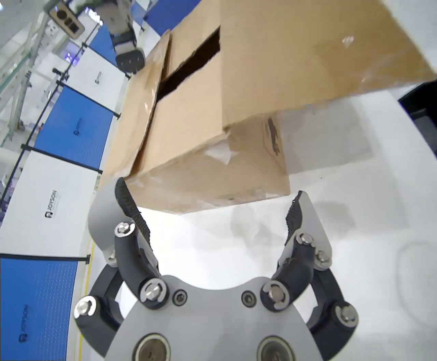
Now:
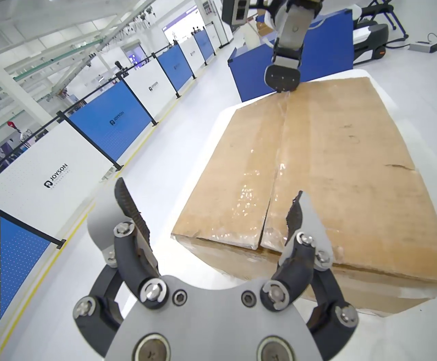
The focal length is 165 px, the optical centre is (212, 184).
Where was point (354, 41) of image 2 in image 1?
out of view
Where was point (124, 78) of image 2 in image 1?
[66, 82]
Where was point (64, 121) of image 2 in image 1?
[31, 151]
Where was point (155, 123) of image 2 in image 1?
[118, 116]
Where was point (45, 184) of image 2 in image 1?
[46, 215]
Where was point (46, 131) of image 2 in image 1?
[21, 168]
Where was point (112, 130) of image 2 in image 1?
[80, 139]
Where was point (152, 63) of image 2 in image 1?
[88, 53]
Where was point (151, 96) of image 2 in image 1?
[101, 90]
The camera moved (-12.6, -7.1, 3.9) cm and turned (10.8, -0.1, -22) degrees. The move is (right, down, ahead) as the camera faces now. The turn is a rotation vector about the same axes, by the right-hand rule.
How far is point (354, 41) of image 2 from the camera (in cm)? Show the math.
Same point in image 1: out of view, so can't triangulate
Estimated depth: about 163.2 cm
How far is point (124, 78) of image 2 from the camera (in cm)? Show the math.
Same point in image 1: (66, 82)
Lens distortion: too large to triangulate
Estimated depth: about 310.7 cm
